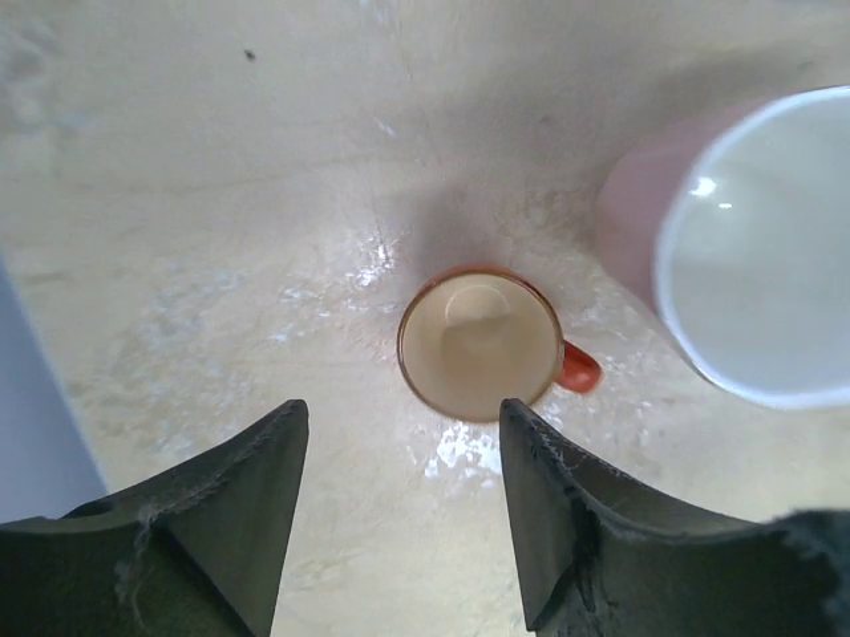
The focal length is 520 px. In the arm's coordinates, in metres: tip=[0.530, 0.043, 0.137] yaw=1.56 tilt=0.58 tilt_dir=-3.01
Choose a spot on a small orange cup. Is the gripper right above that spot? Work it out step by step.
Small orange cup: pixel (478, 343)
Where the gripper would land: (424, 346)
Gap right in the image ≈ 0.022 m
Gap up in the image ≈ 0.002 m
Image right, in the arm's axes = (cos(yaw), sin(yaw)) = (cos(1.56), sin(1.56)) = (0.011, 1.000)
Image up, in the arm's axes = (-sin(yaw), cos(yaw)) = (-1.000, 0.011)
Move = gap right · image right + gap up · image up = 0.022 · (0.011, 1.000) + 0.002 · (-1.000, 0.011) = (-0.002, 0.022) m
Goal = tip + move = (0.530, 0.043) + (-0.002, 0.022) = (0.528, 0.065) m
Distance to move = √((-0.002)² + 0.022²) = 0.022 m
Lined up (within 0.02 m)? 0.022 ≥ 0.02, so no
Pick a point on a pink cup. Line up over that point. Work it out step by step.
Pink cup: pixel (744, 252)
Where the gripper would land: (424, 346)
Gap right in the image ≈ 0.135 m
Gap up in the image ≈ 0.035 m
Image right, in the arm's axes = (cos(yaw), sin(yaw)) = (cos(1.56), sin(1.56)) = (0.011, 1.000)
Image up, in the arm's axes = (-sin(yaw), cos(yaw)) = (-1.000, 0.011)
Move = gap right · image right + gap up · image up = 0.135 · (0.011, 1.000) + 0.035 · (-1.000, 0.011) = (-0.034, 0.135) m
Goal = tip + move = (0.530, 0.043) + (-0.034, 0.135) = (0.496, 0.178) m
Distance to move = √((-0.034)² + 0.135²) = 0.139 m
Lined up already (within 0.02 m)? 0.139 ≥ 0.02, so no
